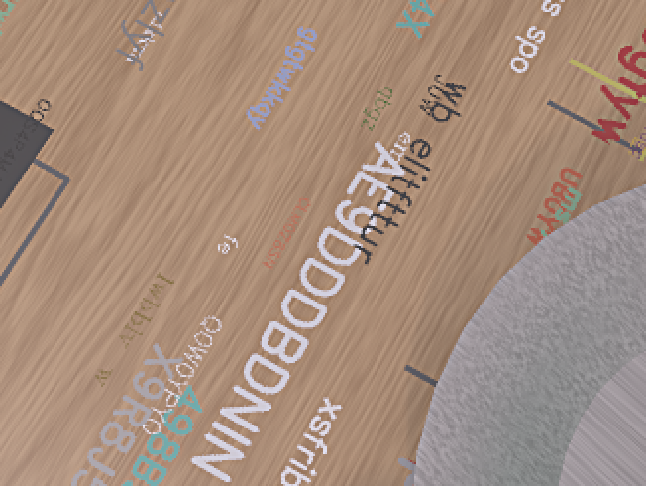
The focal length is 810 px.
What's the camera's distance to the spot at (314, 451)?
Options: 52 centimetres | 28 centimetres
28 centimetres

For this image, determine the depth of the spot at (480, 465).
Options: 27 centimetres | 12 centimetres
27 centimetres

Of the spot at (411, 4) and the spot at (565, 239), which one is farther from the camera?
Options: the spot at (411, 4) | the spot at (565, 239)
the spot at (411, 4)

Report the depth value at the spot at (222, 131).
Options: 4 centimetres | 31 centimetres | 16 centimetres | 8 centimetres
31 centimetres

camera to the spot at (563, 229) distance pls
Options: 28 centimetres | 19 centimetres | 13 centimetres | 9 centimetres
28 centimetres

